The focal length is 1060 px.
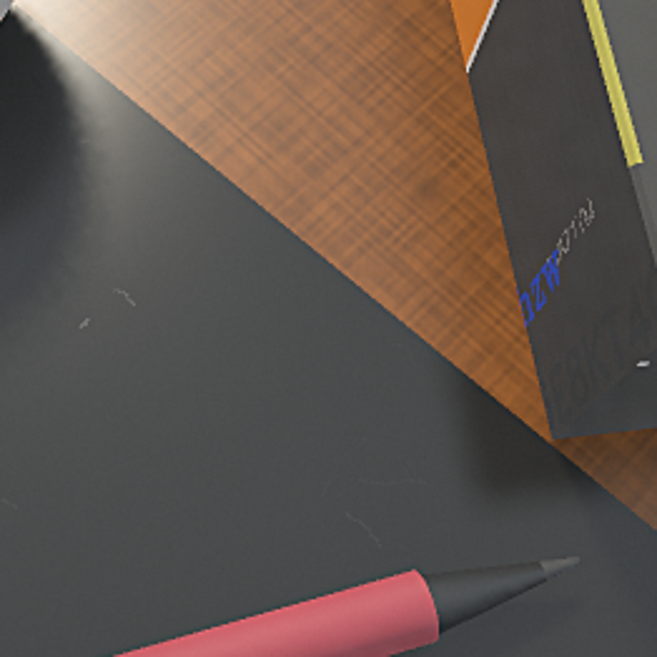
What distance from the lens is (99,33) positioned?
0.20m

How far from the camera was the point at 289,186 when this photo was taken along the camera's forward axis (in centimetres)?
19.0

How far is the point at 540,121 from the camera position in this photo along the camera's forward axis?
0.17m

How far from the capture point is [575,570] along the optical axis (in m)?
0.17

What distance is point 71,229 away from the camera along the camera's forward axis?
181 millimetres

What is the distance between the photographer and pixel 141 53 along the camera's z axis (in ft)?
0.65

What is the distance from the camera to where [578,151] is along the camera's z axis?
6.30 inches
